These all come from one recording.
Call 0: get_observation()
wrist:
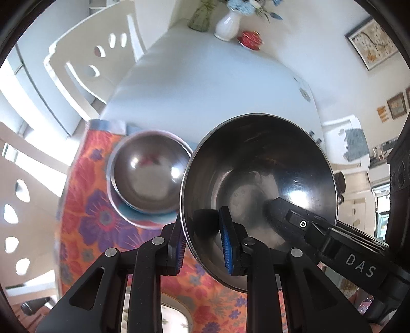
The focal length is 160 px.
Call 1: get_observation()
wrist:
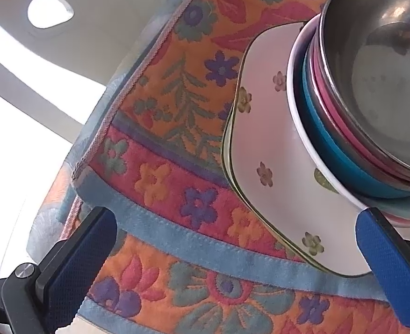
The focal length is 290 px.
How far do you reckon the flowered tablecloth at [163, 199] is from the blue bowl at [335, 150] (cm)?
12.2 centimetres.
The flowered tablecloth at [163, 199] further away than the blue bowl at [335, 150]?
Yes.
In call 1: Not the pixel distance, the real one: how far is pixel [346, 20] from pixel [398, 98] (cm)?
4.8 centimetres.
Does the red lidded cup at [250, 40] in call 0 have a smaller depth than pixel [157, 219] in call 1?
No.
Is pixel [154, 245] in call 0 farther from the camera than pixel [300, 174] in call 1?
No.
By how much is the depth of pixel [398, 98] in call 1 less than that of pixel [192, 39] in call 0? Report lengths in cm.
30.6 centimetres.
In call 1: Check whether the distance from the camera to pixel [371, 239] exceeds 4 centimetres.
Yes.
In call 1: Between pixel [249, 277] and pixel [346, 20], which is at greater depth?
Pixel [249, 277].
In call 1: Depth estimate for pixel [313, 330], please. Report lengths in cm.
18.8 centimetres.
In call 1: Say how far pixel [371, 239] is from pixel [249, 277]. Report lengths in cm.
12.0 centimetres.
